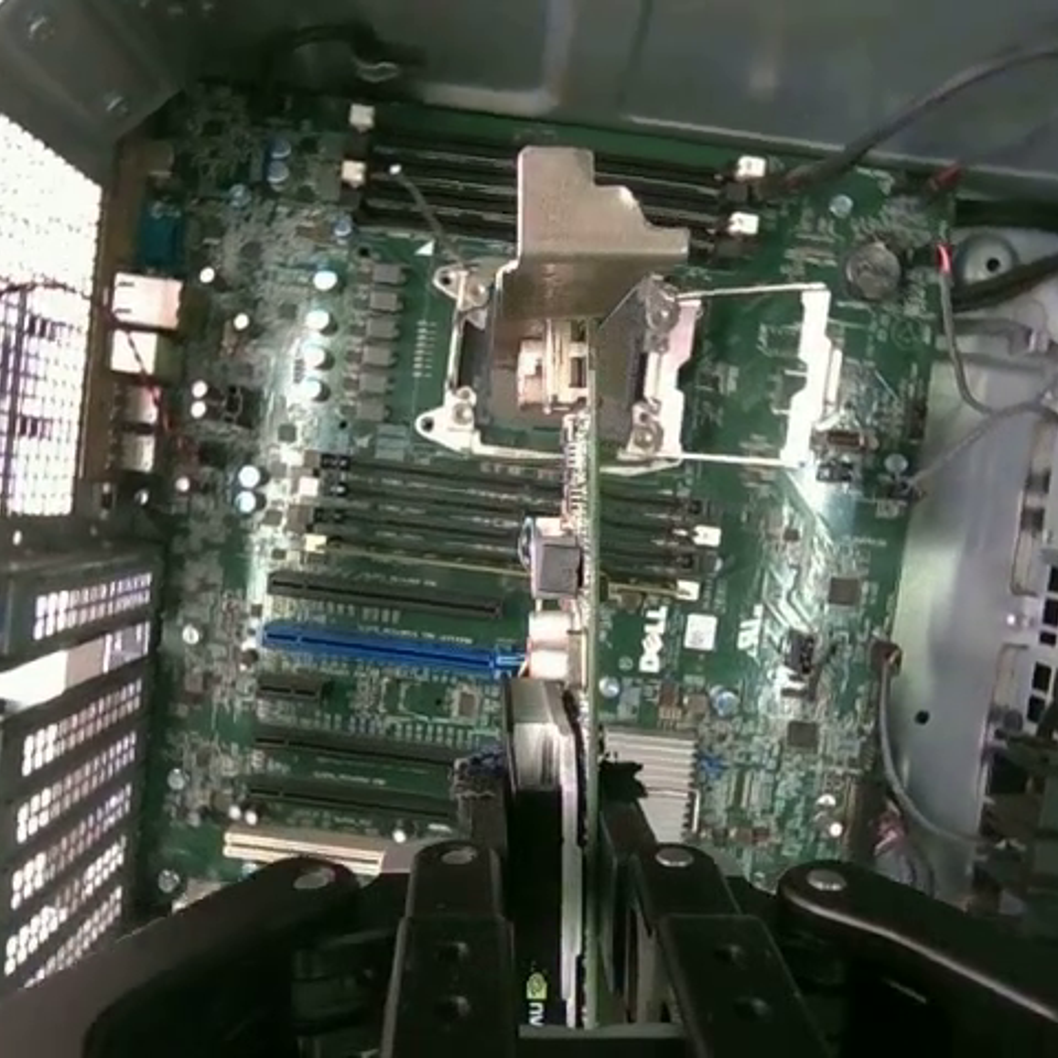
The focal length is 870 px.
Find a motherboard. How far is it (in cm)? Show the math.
Location: (353, 501)
Edges: (133, 487), (899, 555)
Size in the image = √((899 - 133)² + (555 - 487)²) = 769 px
True size ≈ 29.6 cm
Depth = focal length × true size / size in the image = 870 × 29.6 / 769 = 33.5 cm
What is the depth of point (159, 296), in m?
0.30
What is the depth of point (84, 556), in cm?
28.3
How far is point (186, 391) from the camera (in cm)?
33.2
